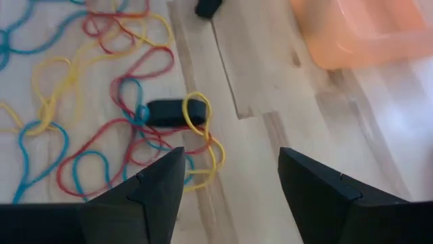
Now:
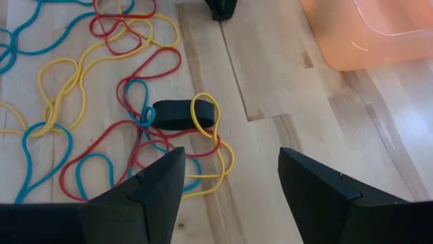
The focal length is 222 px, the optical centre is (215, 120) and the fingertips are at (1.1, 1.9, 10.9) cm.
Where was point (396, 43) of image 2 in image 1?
[379, 45]
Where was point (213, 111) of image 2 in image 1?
[205, 110]
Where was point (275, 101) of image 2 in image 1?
[265, 99]
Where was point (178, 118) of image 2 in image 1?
[171, 117]
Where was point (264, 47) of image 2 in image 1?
[254, 46]
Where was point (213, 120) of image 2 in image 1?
[205, 118]
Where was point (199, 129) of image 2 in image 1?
[191, 127]
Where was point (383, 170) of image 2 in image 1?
[365, 164]
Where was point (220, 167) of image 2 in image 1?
[212, 163]
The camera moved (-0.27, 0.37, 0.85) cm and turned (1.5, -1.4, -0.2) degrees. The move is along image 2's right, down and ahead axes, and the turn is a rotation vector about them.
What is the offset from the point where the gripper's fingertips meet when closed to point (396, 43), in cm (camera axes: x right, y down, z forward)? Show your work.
Match in image 1: (379, 45)
Lens distortion: small, but the point shifts too little to triangulate reliably
Estimated depth: about 18.9 cm
Right of the camera: about 15.7 cm
Down from the camera: about -6.7 cm
Offset = (right, down, depth) - fingertips = (15.7, -6.7, 18.9) - (1.1, 1.9, 10.9) = (14.6, -8.6, 8.0) cm
Would the fingertips close on that exact spot? no
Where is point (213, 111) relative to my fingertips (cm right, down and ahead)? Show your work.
Match in image 1: (205, 110)
Lens distortion: small
Without the rotation = (205, 110) rotated by (-1.5, 1.4, 0.2) degrees = (210, 116)
Shift in y = 116 - 111 = 5 px, too small to triangulate
Estimated depth: about 19.9 cm
Right of the camera = (x - centre x) * depth / focal length = (213 - 215) * 19.9 / 222 = -0.2 cm
Down from the camera = (y - centre y) * depth / focal length = (111 - 120) * 19.9 / 222 = -0.8 cm
Offset = (right, down, depth) - fingertips = (-0.2, -0.8, 19.9) - (1.1, 1.9, 10.9) = (-1.3, -2.7, 9.0) cm
Would the fingertips close on that exact spot? no
